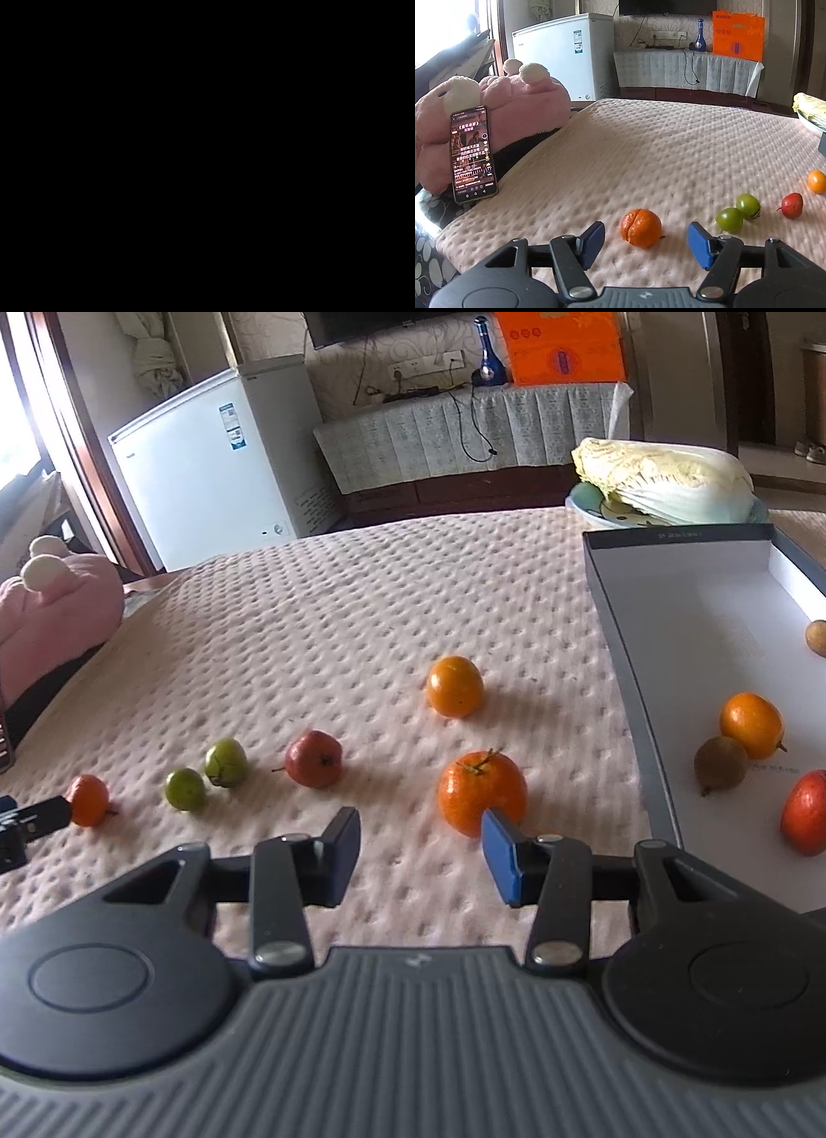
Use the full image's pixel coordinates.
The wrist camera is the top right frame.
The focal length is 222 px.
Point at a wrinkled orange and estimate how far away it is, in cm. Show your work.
Location: (641, 227)
Edges: (624, 215), (658, 240)
Size in the image = sqrt((658 - 624)^2 + (240 - 215)^2) = 42 px
True size ≈ 4.1 cm
Distance = focal length * true size / size in the image = 222 * 4.1 / 42 = 21.7 cm
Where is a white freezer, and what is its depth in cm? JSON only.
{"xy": [565, 54], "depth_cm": 153.6}
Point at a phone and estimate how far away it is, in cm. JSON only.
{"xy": [473, 153], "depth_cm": 27.3}
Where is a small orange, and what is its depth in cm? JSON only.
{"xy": [818, 182], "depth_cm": 25.4}
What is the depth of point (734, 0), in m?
1.462
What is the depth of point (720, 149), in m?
0.372
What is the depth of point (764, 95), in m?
1.900
